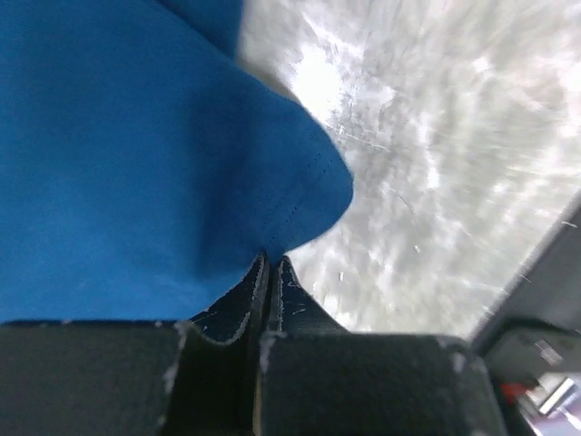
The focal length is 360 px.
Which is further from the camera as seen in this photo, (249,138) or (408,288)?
(408,288)

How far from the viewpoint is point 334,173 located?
0.159m

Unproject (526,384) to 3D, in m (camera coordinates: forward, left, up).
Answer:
(0.274, -0.185, -0.128)

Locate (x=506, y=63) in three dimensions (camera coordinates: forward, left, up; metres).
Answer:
(0.147, -0.091, 0.066)

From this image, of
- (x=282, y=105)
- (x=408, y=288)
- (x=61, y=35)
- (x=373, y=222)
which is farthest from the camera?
(x=408, y=288)

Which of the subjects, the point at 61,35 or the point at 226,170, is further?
the point at 226,170

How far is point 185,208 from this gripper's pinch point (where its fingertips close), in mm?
45

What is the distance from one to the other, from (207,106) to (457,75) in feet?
0.338

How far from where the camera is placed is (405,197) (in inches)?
6.92

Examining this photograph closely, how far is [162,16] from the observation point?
0.114 meters

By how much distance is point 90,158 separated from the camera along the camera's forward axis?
0.436 ft

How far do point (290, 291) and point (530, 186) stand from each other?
0.156 metres

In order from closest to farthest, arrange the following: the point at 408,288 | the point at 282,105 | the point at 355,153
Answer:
the point at 282,105 < the point at 355,153 < the point at 408,288

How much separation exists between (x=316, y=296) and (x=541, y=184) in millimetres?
134

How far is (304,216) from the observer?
0.165m

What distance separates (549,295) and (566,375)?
0.107 meters

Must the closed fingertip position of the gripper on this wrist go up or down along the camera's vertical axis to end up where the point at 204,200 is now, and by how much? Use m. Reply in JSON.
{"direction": "up", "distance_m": 0.026}

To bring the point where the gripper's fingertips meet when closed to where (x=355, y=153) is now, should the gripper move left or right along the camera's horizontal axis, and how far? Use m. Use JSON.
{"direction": "right", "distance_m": 0.035}

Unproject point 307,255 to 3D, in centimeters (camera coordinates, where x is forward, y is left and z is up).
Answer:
(18.5, -0.9, -1.8)

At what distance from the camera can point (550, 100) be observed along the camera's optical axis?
16.0 centimetres

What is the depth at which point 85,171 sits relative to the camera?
135 millimetres

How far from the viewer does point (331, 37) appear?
0.432 ft

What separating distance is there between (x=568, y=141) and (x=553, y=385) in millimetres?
229

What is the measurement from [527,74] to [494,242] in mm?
93

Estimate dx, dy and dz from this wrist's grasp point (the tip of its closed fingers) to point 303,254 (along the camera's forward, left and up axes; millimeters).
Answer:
(35, -13, 0)

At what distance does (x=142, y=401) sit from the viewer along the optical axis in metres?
0.030

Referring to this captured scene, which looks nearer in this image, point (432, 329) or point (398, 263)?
point (398, 263)
